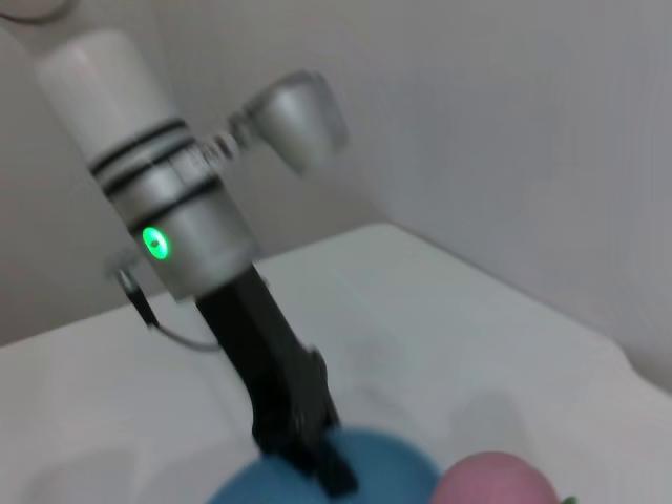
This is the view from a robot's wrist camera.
In this picture, how far from the camera is the spot at pixel (603, 50)? Give it in inches. Leave out the unit. -> 19.1
Please report how much more distance separates the camera from the spot at pixel (329, 320) than from the spot at pixel (603, 372). Give it in inches. Leave out the unit. -> 4.7
Please estimate how far the spot at pixel (329, 320) lies from the bare pale wall at (503, 117). Give it in inches. Leave out the unit. -> 10.4
Is the bare pale wall at (503, 117) or the spot at pixel (170, 468) the nearer one? -> spot at pixel (170, 468)
Say whether the spot at pixel (454, 193) is located less than 12 inches from the camera that shot this. -> No.
